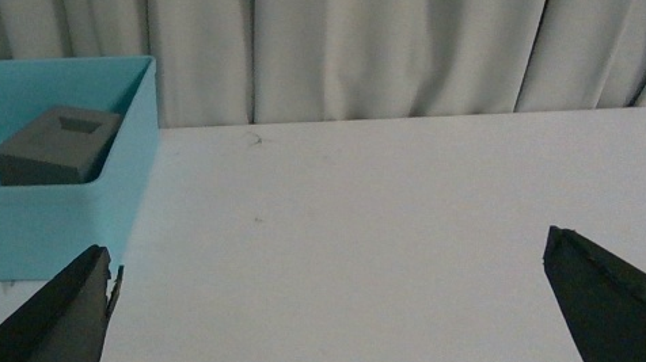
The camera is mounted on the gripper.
Q: Approach-axis distance from fingertips to the cube at (64, 145), please. Give it in millimetres. A rough figure will do. Digits only.
A: 313
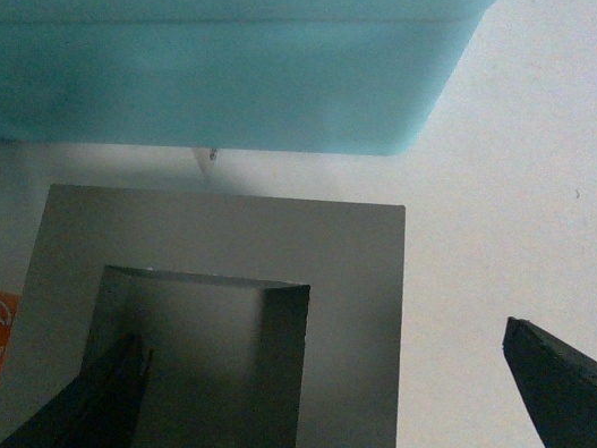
Q: Approach-axis distance from fingertips to the box at (241, 53), please. Give it in millimetres. A rough figure will do. Digits only.
A: 53
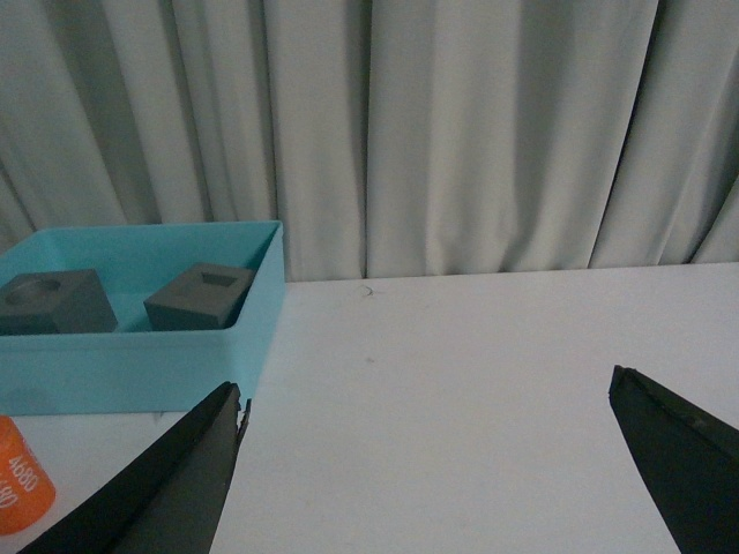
Q: Approach-axis distance from fingertips to the orange cylinder, please. Give it in millimetres. A rough figure will do. Digits only.
A: 141
